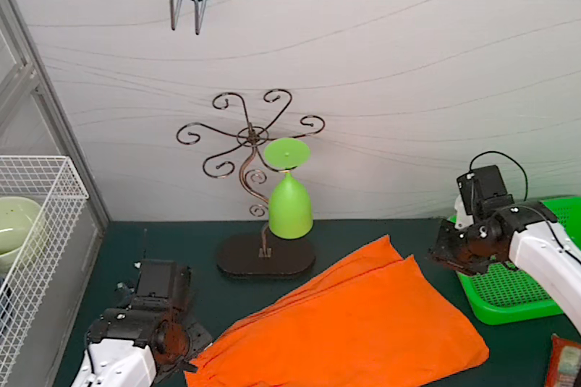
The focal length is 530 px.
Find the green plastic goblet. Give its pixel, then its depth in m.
(291, 215), 0.940 m
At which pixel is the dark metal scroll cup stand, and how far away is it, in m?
(265, 254), 1.150 m
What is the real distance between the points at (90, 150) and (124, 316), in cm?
65.8
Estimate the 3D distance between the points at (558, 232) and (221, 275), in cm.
70.8
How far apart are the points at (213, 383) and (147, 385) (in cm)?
36.1
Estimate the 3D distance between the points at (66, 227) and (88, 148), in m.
0.406
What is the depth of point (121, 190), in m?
1.185
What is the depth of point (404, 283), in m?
1.109
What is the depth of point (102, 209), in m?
1.210
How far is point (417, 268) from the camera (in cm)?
112.0
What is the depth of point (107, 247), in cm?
119.6
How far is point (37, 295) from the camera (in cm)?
68.7
